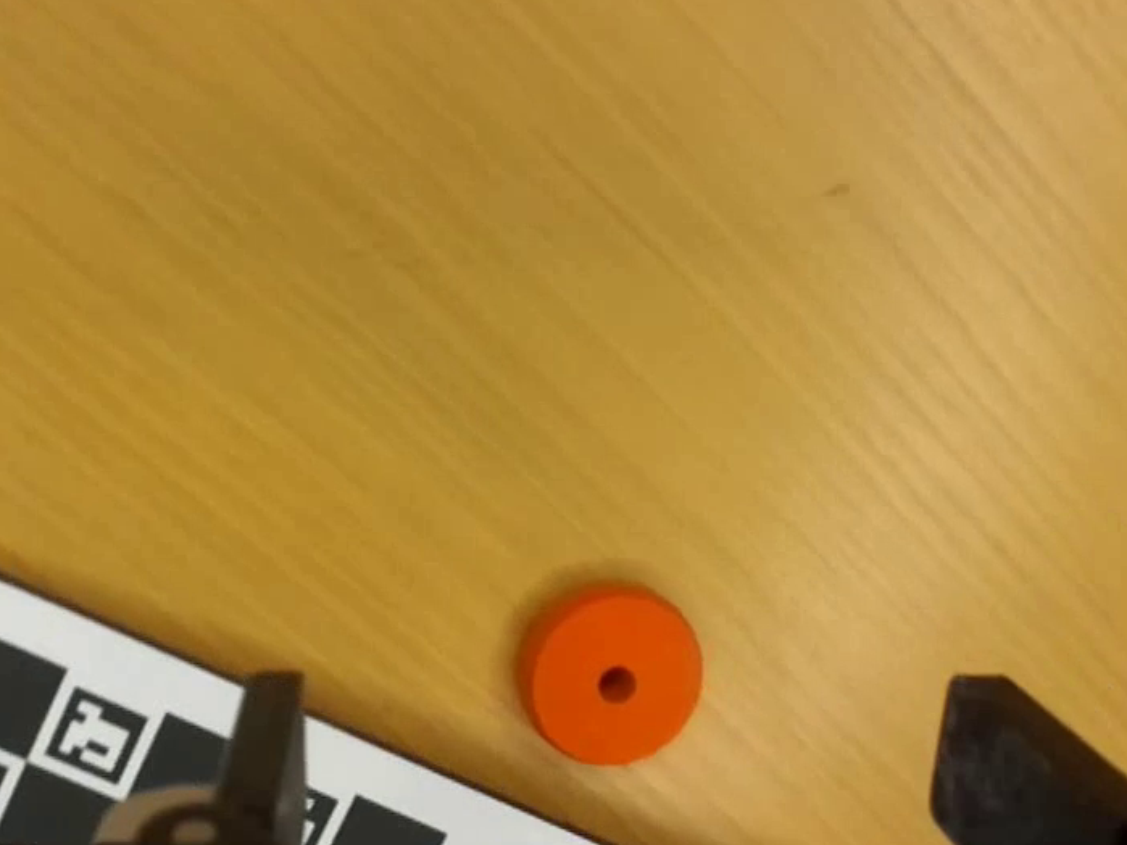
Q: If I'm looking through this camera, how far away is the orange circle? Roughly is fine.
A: About 23 centimetres
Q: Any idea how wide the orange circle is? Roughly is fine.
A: About 4 centimetres
